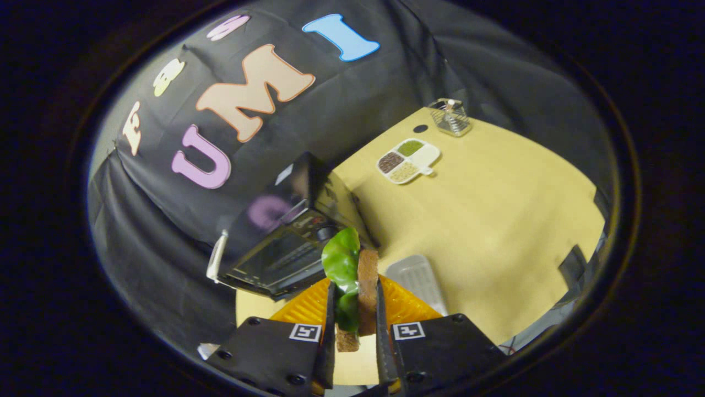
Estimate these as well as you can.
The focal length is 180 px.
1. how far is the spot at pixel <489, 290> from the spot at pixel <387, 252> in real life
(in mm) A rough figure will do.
206 mm
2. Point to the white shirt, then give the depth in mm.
I don't see any white shirt in this image.
